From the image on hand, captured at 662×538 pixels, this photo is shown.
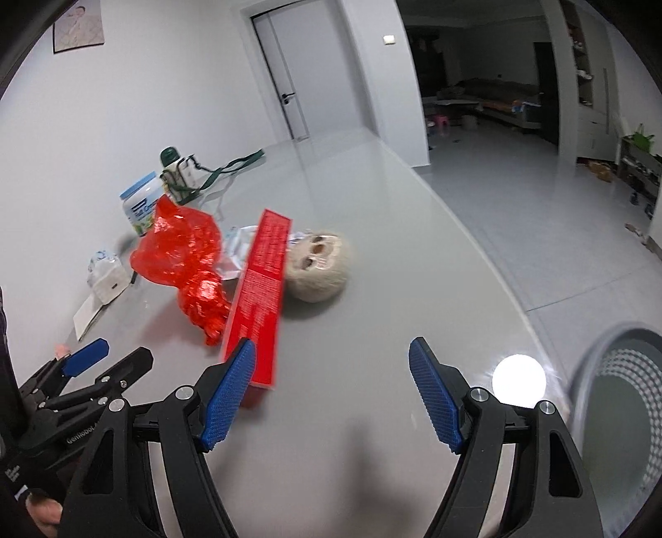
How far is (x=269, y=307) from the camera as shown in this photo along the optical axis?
192 mm

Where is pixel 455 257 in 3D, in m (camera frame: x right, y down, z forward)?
(0.126, -0.025, 0.237)

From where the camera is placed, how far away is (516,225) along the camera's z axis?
1.294 meters

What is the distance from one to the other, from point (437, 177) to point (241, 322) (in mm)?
2251

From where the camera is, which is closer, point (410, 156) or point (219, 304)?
point (219, 304)

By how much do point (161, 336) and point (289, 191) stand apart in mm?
353

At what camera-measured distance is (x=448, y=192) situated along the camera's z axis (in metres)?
1.748

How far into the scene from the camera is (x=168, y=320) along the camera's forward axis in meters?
0.282

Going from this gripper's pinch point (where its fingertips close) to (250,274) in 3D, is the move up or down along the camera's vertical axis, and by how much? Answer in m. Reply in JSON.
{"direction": "up", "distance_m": 0.043}

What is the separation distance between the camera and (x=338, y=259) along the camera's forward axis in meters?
0.224

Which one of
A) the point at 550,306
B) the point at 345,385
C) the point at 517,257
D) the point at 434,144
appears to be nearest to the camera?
the point at 345,385

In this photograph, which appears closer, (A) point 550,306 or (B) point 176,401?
(B) point 176,401

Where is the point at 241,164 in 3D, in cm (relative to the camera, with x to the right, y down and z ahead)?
(-34.3, -44.5, 84.5)

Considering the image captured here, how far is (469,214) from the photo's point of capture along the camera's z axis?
148.1cm

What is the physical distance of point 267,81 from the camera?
5.401 ft

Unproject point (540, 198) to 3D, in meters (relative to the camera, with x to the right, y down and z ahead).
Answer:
(1.643, -0.660, 1.427)

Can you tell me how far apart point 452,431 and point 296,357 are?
0.513 ft

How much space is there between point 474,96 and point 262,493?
621.4 cm

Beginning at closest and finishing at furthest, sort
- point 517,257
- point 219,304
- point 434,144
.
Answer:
point 219,304 < point 517,257 < point 434,144

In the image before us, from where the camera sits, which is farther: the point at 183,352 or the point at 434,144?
the point at 434,144

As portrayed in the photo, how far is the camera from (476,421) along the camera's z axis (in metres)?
0.060

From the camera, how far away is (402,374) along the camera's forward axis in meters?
0.169

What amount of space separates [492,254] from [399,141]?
1350mm

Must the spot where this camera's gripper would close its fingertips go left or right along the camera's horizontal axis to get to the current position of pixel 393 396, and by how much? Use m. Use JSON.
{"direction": "right", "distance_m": 0.041}

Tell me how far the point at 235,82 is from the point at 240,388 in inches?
84.08

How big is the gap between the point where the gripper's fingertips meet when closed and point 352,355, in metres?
0.067

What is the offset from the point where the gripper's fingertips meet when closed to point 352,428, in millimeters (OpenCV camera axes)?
(12, 61, 20)
